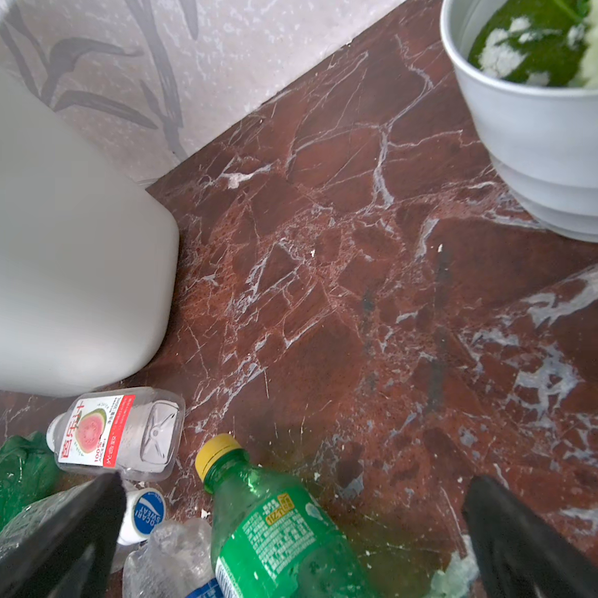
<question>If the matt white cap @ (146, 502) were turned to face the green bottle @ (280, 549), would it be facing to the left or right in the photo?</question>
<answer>right</answer>
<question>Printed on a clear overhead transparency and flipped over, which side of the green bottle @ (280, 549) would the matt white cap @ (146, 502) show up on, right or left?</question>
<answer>right</answer>
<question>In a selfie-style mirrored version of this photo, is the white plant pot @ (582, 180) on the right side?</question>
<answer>no</answer>
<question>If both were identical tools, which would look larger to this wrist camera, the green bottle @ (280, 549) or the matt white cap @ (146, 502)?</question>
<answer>the green bottle</answer>
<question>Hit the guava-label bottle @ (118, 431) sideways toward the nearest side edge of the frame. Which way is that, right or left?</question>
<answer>left</answer>
